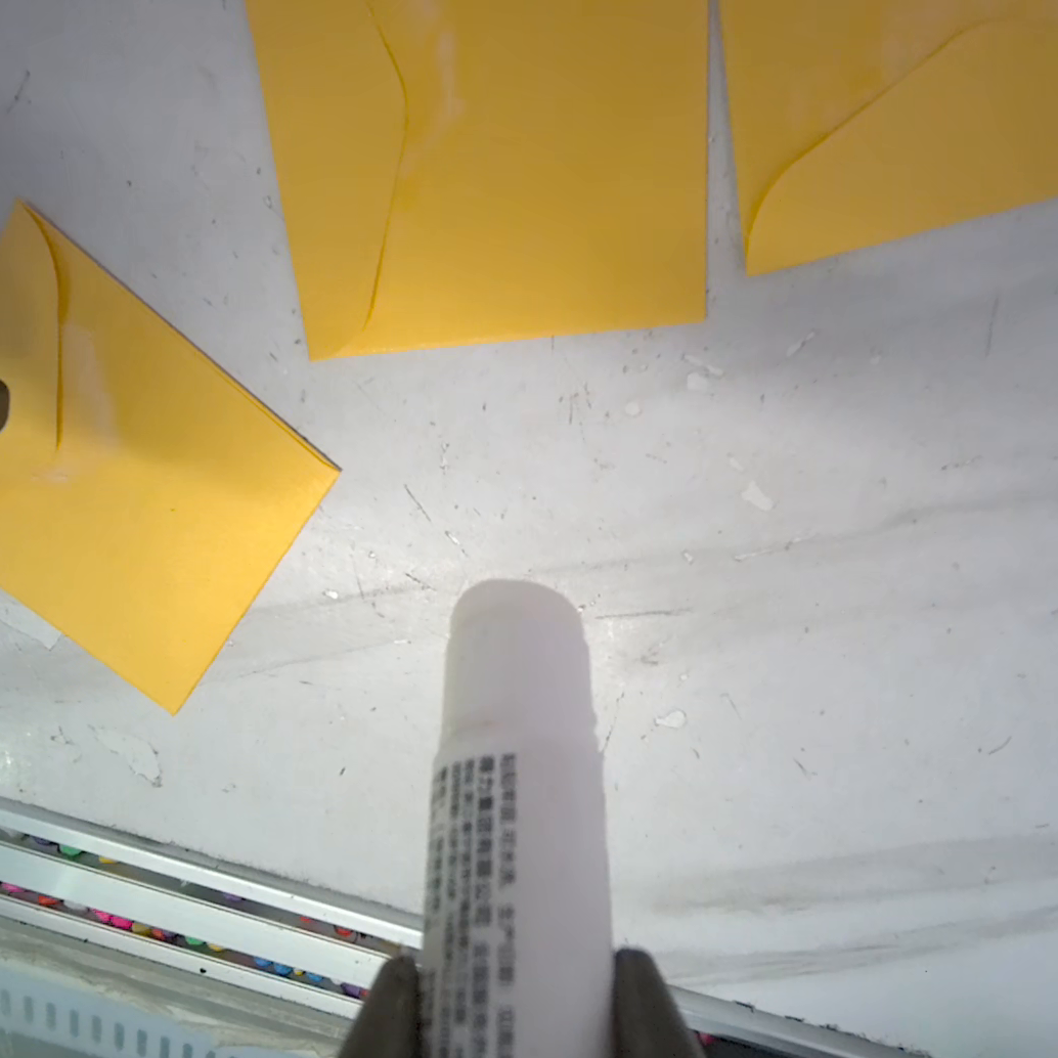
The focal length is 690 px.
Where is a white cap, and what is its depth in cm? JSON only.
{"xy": [518, 654], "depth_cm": 9.9}
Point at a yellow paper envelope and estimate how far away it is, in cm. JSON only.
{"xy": [491, 138], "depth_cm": 17.3}
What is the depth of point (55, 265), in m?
0.196
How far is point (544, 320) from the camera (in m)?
0.187
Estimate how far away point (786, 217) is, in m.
0.171
